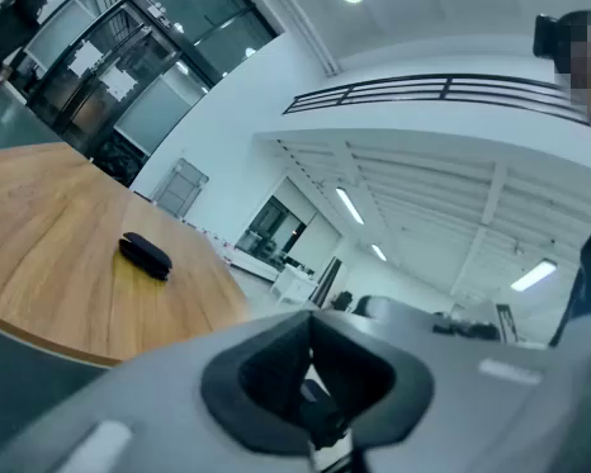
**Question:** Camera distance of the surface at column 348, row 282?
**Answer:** 586 centimetres

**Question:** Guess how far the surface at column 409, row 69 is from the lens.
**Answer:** 195 centimetres

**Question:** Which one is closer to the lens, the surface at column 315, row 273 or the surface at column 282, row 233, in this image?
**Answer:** the surface at column 282, row 233

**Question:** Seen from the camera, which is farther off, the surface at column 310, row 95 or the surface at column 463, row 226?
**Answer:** the surface at column 310, row 95

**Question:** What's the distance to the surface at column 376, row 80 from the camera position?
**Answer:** 200 centimetres

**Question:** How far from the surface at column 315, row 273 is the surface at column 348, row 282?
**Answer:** 108 centimetres

